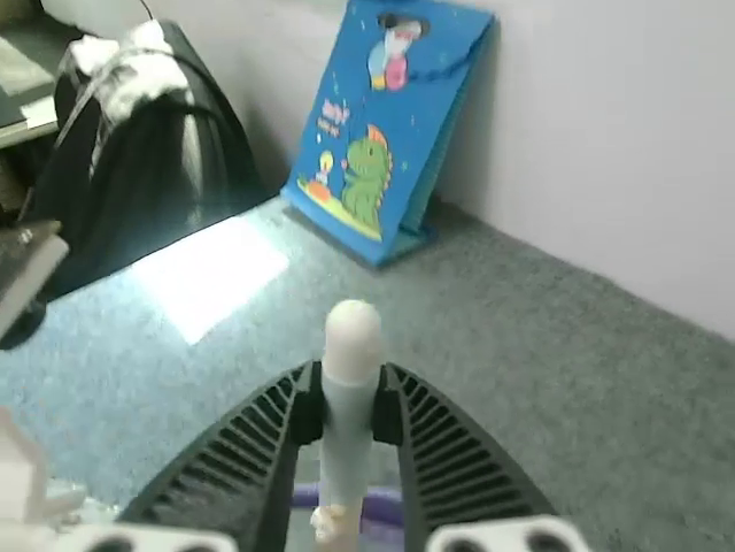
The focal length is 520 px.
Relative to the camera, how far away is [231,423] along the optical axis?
9.9 centimetres

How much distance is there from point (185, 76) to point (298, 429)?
2.029 ft

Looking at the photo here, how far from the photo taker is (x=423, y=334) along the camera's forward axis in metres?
0.466

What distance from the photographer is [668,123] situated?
0.391 m

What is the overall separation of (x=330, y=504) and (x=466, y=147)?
0.475 metres

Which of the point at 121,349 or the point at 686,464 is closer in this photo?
the point at 686,464

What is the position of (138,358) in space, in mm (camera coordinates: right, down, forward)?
(-216, 73, 469)

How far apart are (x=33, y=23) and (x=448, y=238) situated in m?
1.435

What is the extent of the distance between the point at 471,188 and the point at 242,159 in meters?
0.321

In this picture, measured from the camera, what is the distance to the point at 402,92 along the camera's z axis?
1.699ft

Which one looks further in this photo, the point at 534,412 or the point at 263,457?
the point at 534,412

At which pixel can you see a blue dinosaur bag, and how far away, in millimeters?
(386, 128), 535 millimeters

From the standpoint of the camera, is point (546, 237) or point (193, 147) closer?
point (546, 237)

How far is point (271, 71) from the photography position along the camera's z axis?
29.38 inches

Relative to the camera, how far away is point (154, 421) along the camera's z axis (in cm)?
41.6

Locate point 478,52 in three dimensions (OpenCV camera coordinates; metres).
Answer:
(0.089, -0.201, 0.465)

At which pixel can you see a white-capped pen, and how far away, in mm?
[348, 334], 108 mm

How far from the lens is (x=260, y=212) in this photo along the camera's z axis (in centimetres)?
63.9

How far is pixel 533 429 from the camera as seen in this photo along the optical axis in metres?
0.387
